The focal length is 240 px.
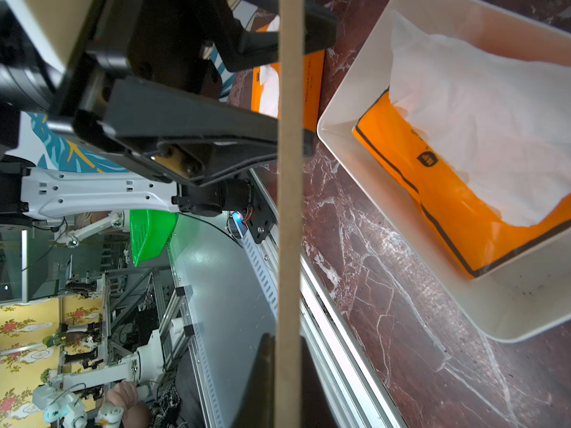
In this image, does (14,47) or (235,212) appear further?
(235,212)

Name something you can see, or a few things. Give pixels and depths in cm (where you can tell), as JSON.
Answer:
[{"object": "green basket", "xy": [150, 233], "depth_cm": 84.1}, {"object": "tissue box", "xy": [544, 296]}]

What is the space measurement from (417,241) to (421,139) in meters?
0.07

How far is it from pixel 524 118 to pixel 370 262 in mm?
201

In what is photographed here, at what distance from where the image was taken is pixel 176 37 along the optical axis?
11.9 cm

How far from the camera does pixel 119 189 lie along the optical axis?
36.4 cm

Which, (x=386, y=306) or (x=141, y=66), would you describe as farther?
(x=386, y=306)

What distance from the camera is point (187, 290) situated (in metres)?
0.79

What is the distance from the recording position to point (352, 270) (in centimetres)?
32.3

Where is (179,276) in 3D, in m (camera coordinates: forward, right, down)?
(0.865, -0.378, 0.208)

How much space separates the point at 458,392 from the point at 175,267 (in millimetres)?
885

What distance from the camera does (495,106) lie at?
0.470 feet

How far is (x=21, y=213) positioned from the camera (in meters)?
0.32

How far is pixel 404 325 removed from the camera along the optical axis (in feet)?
0.89

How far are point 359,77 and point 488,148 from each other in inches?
4.73

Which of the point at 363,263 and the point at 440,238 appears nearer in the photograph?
the point at 440,238

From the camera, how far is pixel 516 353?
0.20 meters

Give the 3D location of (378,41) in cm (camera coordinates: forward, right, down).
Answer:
(20.3, 8.0, -13.8)
